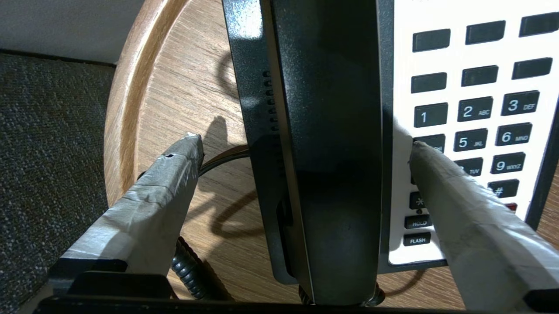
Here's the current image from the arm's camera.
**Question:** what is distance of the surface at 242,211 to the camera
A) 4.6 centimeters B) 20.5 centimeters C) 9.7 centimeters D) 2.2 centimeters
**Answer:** B

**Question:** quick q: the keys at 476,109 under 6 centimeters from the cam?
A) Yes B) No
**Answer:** B

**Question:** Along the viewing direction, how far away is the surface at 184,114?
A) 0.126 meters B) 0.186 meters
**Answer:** B

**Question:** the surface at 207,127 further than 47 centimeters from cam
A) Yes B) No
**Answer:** B

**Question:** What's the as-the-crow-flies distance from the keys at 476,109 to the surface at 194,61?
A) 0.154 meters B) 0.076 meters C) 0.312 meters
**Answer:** A

